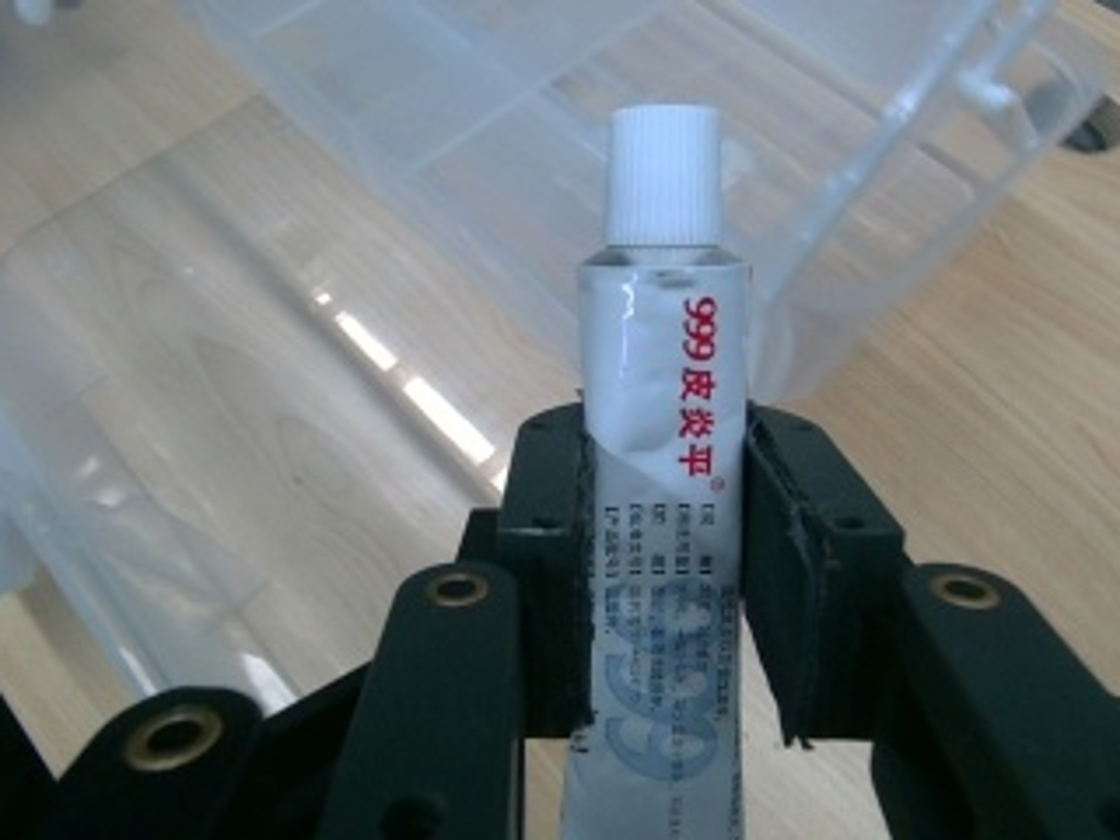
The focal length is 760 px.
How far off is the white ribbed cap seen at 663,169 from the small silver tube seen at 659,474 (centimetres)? 3.7 cm
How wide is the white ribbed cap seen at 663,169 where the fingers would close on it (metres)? 0.014 m
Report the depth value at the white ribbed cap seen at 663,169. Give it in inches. 3.6 in
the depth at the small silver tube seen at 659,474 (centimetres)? 9.2 cm
